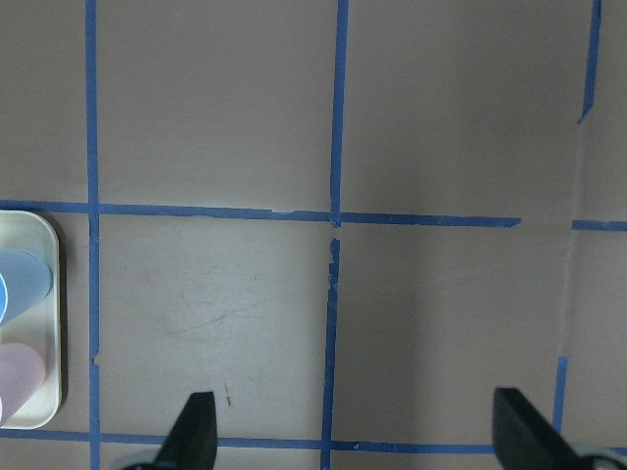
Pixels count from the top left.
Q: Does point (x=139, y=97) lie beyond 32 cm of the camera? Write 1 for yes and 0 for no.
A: 1
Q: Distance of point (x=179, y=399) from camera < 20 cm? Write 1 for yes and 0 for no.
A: 0
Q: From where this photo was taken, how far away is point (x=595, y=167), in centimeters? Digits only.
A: 45.2
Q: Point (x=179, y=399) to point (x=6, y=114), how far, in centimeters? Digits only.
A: 33.3
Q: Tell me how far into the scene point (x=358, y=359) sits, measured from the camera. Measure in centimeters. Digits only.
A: 46.9
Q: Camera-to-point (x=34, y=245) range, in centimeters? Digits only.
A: 45.1
